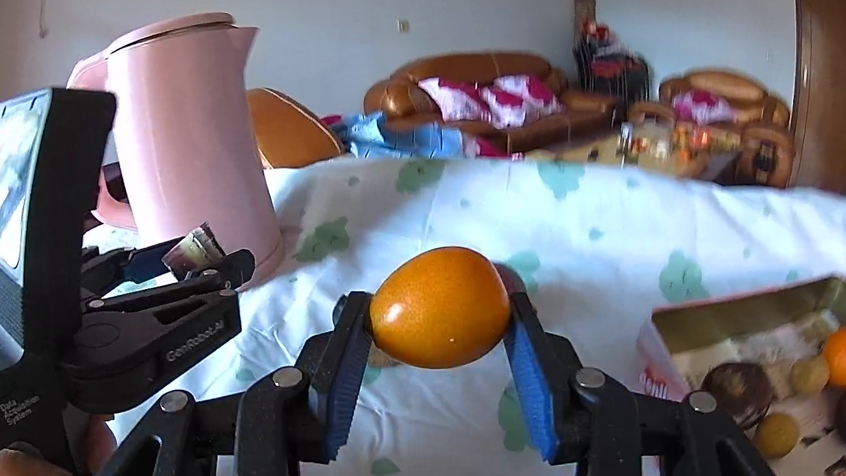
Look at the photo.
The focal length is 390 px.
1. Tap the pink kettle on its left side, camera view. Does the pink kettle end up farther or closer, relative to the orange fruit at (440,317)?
closer
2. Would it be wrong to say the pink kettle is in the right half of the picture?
yes
